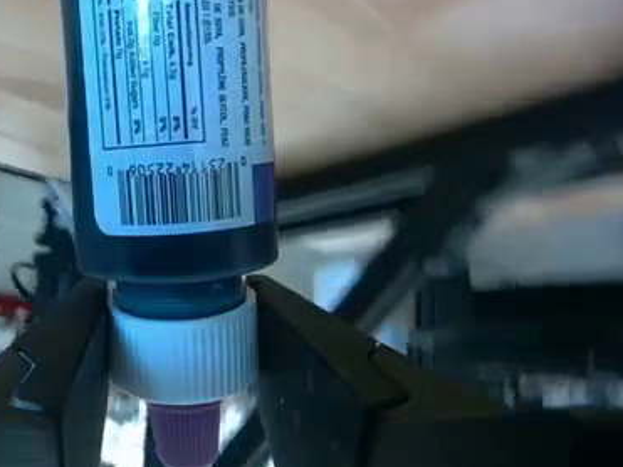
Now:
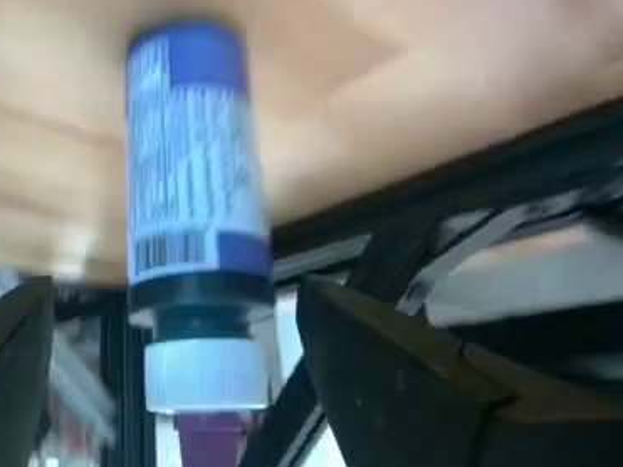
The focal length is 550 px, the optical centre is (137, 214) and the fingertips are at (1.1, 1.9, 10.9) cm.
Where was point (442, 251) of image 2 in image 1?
[502, 192]
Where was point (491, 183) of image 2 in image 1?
[561, 127]
